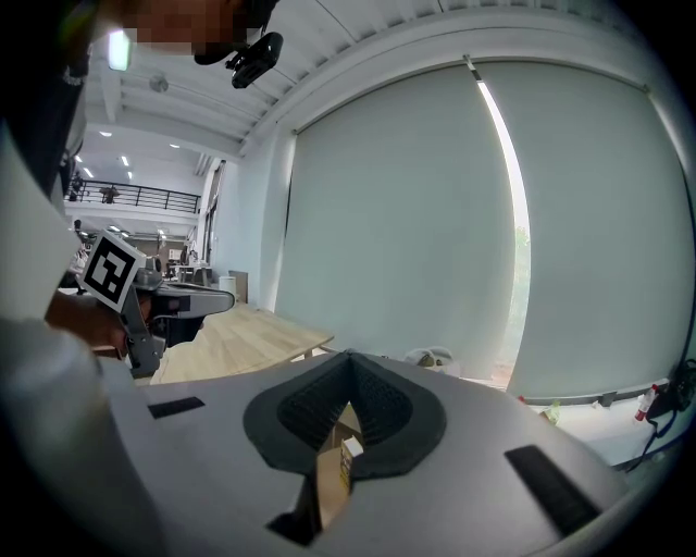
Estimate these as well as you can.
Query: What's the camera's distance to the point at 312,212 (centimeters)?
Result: 125.2
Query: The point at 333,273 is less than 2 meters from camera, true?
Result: Yep
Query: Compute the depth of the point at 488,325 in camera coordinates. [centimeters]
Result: 63.4
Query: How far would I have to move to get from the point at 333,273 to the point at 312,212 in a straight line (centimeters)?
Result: 52.9
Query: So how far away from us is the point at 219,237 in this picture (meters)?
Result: 2.336
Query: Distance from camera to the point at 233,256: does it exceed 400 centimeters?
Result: Nope
